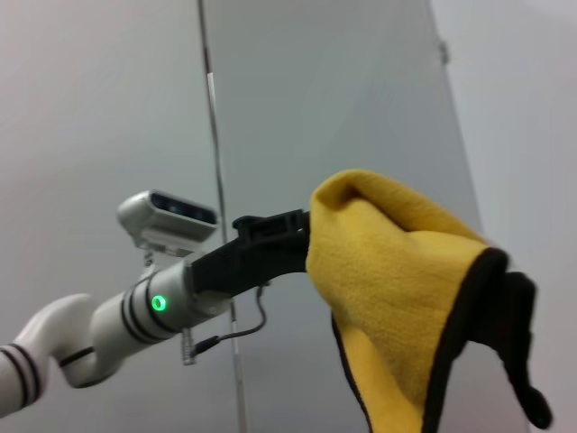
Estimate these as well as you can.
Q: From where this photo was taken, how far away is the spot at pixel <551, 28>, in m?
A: approximately 0.734 m
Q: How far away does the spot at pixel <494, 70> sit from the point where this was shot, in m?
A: approximately 0.841 m
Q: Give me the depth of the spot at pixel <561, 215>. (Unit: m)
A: approximately 0.723 m
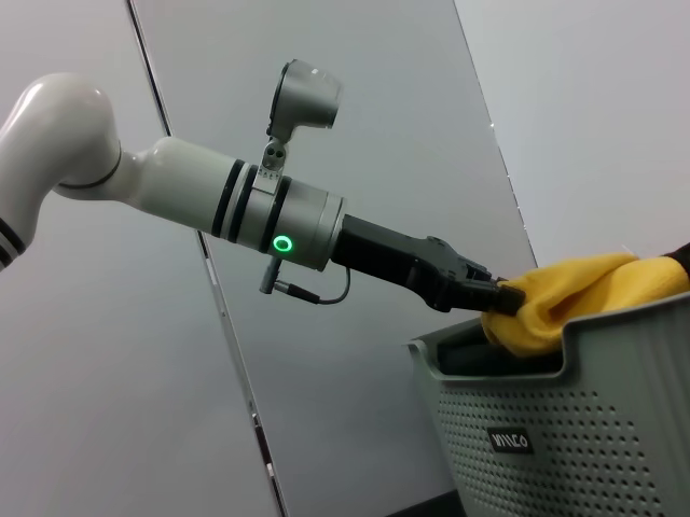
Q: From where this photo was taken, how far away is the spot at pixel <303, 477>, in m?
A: approximately 0.745 m
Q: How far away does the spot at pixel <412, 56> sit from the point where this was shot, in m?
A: approximately 0.870 m
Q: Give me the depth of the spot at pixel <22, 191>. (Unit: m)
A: approximately 0.412 m
